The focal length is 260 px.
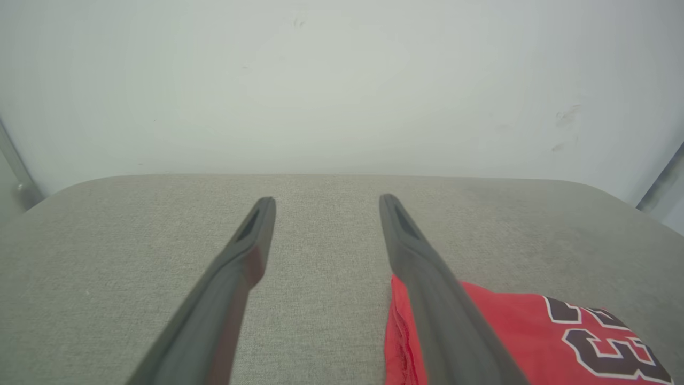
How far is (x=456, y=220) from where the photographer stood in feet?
1.284

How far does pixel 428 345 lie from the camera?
0.205 feet

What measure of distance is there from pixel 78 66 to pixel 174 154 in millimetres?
251

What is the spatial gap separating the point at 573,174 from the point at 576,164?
0.109ft

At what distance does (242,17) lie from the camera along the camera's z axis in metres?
0.514

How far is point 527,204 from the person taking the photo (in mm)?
454

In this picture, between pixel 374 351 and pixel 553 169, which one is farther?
pixel 553 169

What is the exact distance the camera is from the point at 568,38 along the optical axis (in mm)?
606

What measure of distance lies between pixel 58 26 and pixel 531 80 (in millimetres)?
1051

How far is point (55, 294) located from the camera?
0.238 metres

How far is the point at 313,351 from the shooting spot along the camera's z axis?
216 mm

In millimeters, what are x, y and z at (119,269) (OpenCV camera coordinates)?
(-234, 92, 270)

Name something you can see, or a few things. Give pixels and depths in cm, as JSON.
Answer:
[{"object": "garment", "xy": [513, 331], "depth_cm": 22.9}]

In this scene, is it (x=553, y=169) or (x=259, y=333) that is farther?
(x=553, y=169)

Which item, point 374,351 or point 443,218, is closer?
point 374,351

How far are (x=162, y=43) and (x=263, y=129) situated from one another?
0.847ft

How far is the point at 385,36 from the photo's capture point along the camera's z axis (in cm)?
56.0

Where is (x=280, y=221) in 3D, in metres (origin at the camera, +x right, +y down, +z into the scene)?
(-0.081, 0.053, 0.357)
